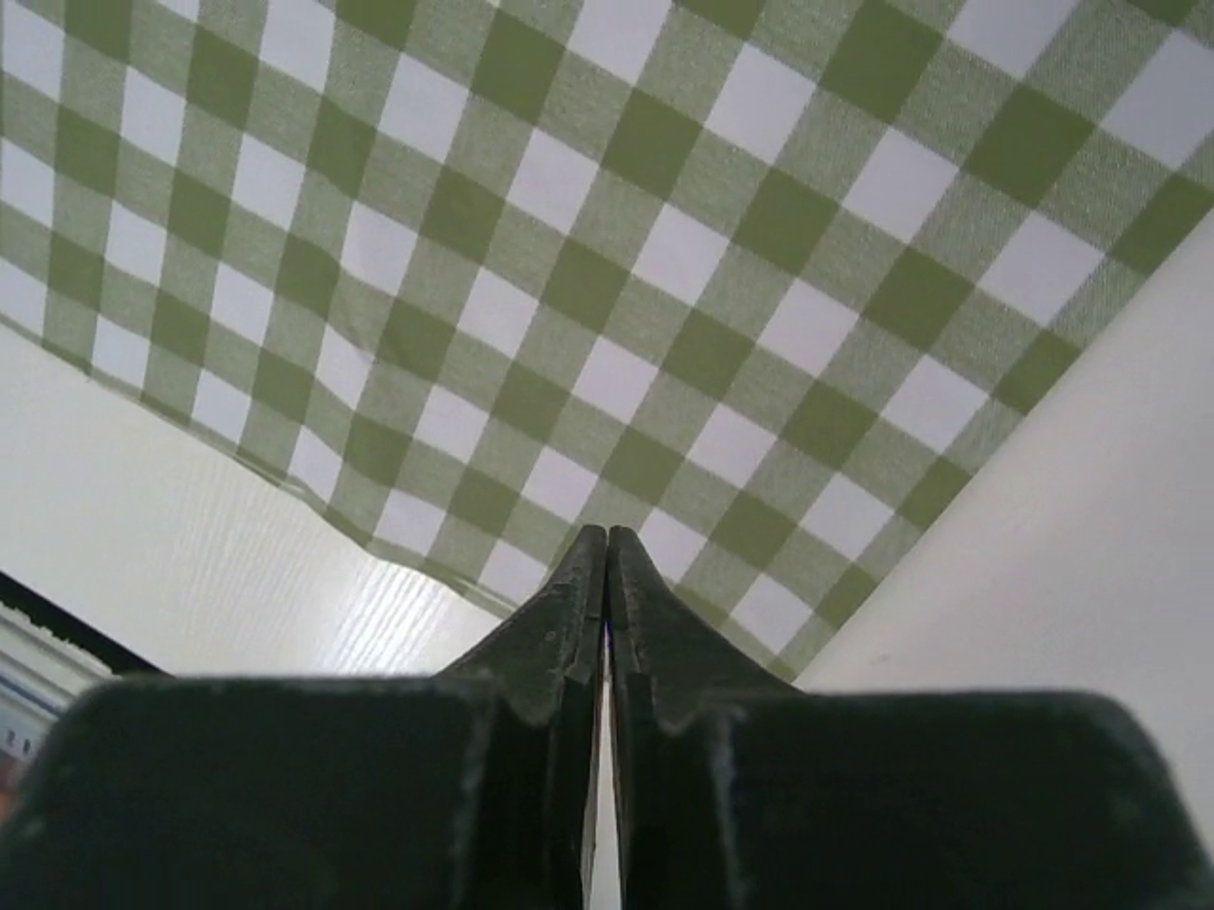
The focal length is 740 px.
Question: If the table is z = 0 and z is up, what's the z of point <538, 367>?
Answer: Its height is 0.000m.

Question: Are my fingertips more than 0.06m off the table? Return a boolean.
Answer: true

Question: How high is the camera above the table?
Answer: It's 0.246m up.

